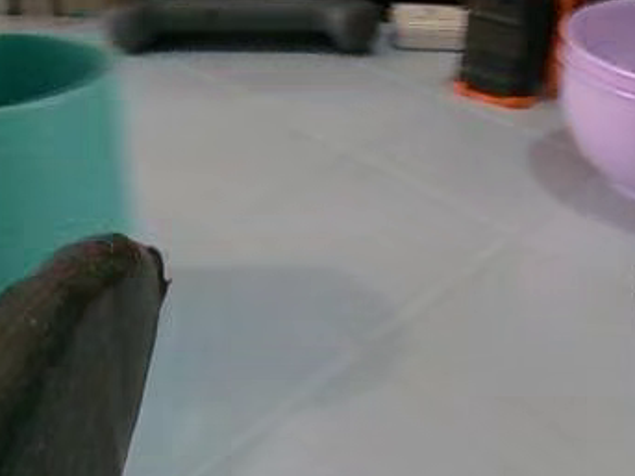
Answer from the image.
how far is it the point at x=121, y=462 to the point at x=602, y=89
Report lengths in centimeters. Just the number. 30.3
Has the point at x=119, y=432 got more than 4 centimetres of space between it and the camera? Yes.
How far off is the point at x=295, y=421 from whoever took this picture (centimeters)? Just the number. 23.1
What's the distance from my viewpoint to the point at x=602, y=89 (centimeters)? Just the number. 33.3
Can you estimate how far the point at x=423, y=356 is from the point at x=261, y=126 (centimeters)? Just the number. 22.1
